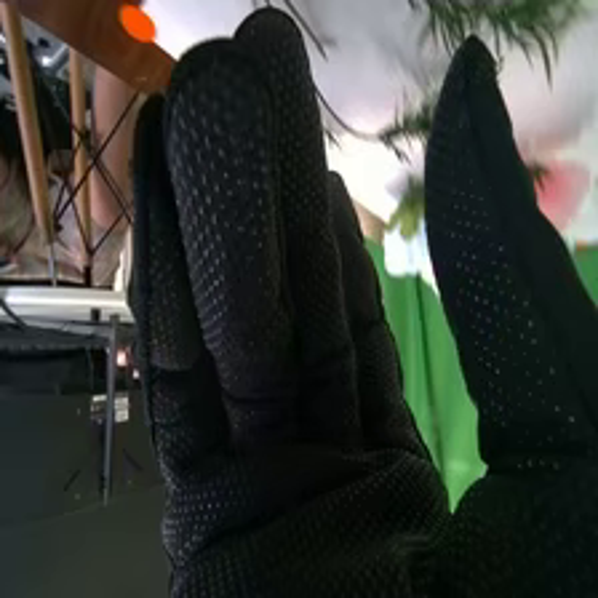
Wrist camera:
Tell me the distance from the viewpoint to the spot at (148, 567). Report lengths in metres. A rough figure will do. About 0.70 meters
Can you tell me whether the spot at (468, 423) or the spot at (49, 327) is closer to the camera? The spot at (49, 327)
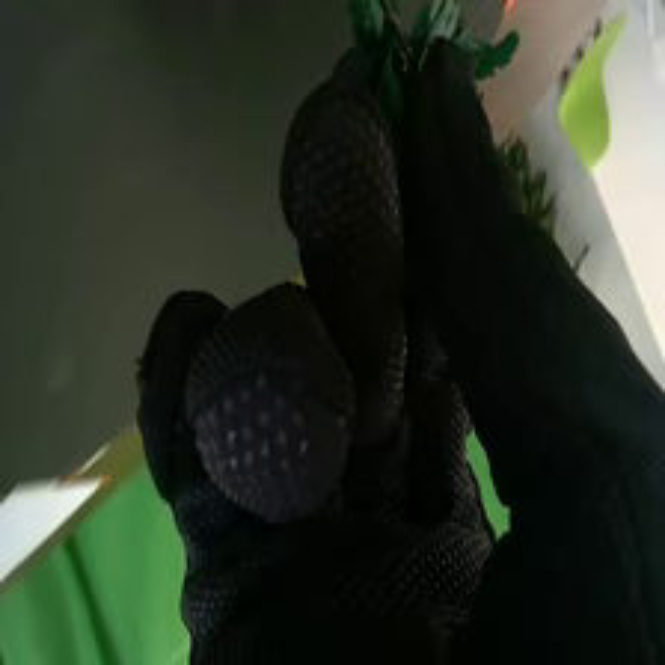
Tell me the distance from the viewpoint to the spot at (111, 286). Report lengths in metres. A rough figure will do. About 0.19 meters
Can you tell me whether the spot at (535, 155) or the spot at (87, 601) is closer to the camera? The spot at (87, 601)
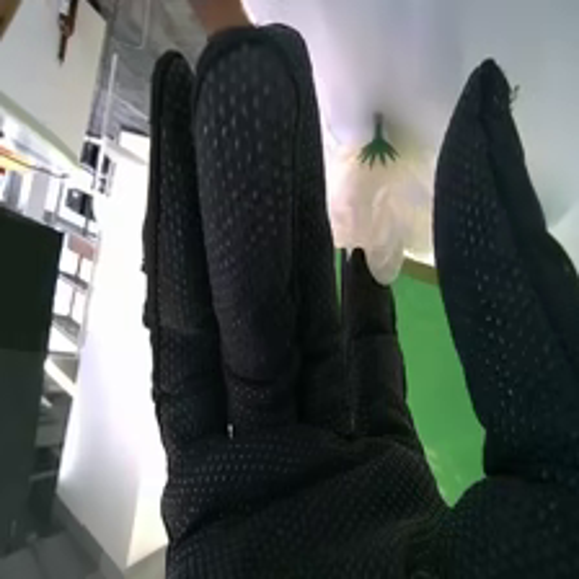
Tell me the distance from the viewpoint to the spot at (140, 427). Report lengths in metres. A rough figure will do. About 2.82 meters
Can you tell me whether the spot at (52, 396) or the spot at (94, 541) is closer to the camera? The spot at (94, 541)
